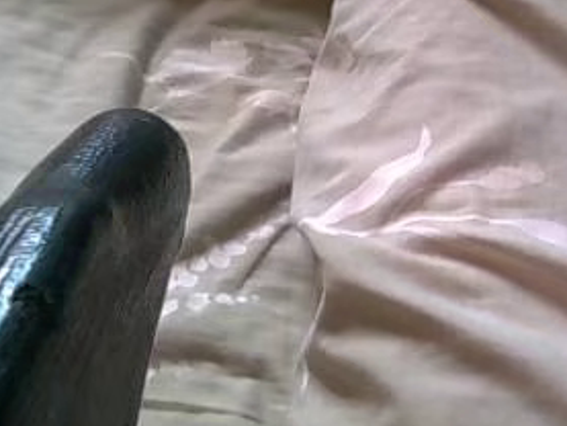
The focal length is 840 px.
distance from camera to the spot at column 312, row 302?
Around 0.445 metres.

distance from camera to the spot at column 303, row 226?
Around 0.371 metres.

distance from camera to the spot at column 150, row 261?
Around 0.094 metres.

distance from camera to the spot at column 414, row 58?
Around 0.431 metres.

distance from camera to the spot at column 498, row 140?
Around 0.378 metres.

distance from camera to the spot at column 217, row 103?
Around 0.533 metres.

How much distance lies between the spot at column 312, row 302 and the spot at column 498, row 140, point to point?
Around 0.134 metres.

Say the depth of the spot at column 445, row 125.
Around 0.390 metres.

